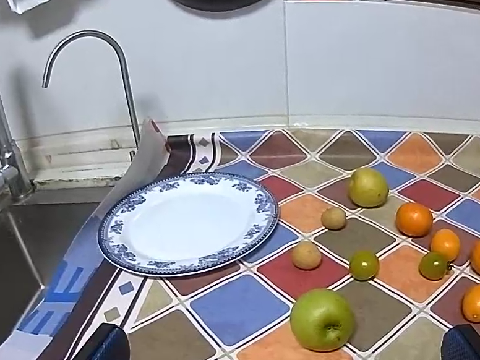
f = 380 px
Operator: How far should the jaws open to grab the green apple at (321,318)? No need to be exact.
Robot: Approximately 2 in
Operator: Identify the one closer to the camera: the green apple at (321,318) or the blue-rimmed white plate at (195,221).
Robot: The green apple
